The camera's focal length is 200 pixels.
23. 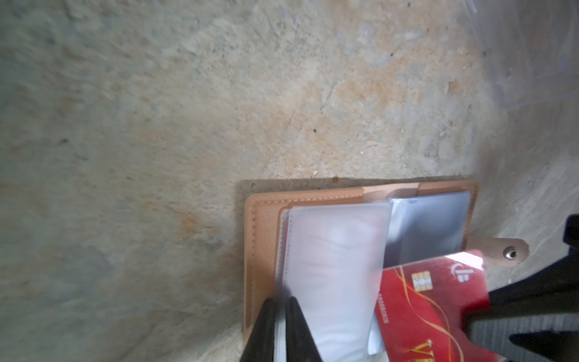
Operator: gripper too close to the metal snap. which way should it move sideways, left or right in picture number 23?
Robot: left
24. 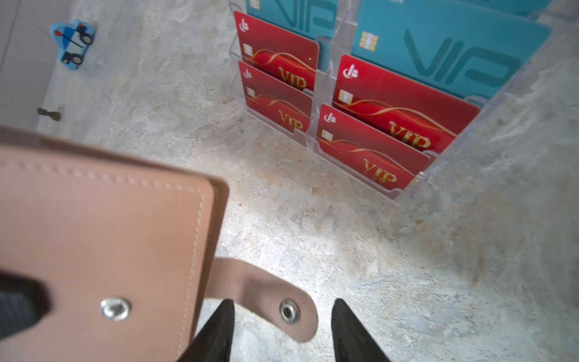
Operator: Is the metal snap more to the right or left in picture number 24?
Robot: left
